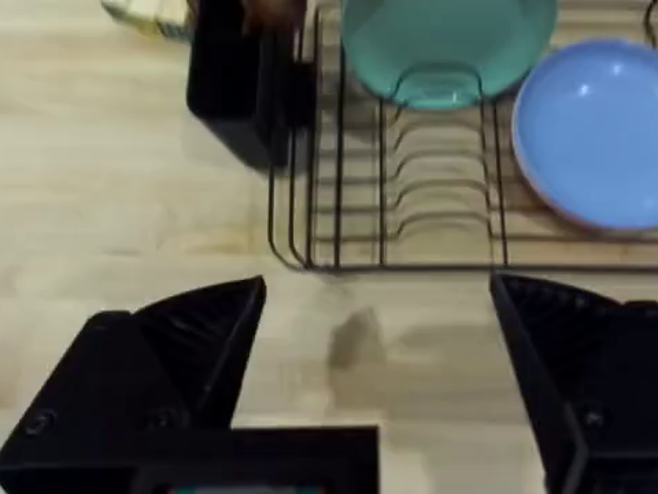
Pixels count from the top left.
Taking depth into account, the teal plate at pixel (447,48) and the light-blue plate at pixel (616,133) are 0.168 m apart.
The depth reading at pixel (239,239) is 0.471 m.
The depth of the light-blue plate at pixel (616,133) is 0.425 m.
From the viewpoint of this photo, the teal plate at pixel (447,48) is 0.441 m away.
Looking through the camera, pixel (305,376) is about 0.437 m away.
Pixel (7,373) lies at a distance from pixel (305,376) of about 0.258 m.
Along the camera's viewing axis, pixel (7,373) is 0.459 m out.
